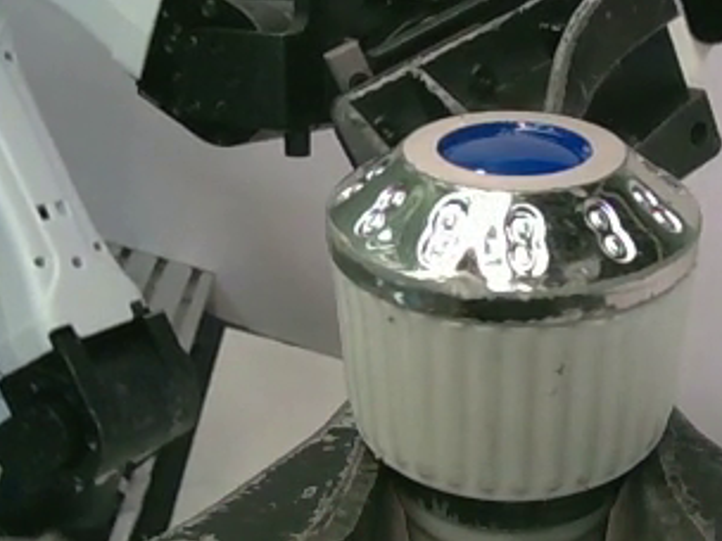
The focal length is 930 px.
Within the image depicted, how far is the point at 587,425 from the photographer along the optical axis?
0.298 ft

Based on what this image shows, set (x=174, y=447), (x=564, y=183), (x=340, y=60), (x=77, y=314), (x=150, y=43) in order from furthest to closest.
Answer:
(x=174, y=447) > (x=77, y=314) > (x=150, y=43) > (x=340, y=60) > (x=564, y=183)

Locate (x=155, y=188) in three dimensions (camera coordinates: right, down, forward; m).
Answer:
(-0.167, -0.068, 0.810)

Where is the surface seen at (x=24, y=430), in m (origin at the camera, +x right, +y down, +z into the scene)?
(-0.162, 0.079, 0.489)

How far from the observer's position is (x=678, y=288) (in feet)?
0.286

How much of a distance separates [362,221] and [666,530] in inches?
1.61

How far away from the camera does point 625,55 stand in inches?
10.33

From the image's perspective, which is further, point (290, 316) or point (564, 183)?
point (290, 316)

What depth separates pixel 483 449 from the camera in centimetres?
9.2

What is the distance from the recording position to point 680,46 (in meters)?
0.266

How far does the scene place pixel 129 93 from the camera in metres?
0.768

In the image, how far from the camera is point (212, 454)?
66.3 centimetres

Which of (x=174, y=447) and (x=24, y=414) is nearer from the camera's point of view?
(x=24, y=414)

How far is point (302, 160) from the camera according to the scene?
78.8cm

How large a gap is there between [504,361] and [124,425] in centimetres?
42.1

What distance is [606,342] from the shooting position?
0.281 feet

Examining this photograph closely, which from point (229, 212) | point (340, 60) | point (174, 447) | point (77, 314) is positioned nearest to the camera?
point (340, 60)

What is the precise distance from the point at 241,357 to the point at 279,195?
142mm

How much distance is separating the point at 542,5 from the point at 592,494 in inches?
6.92

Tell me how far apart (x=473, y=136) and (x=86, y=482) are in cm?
42.9

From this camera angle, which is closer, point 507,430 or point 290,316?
point 507,430

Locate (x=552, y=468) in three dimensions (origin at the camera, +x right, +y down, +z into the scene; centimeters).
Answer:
(1.9, 2.0, 9.2)
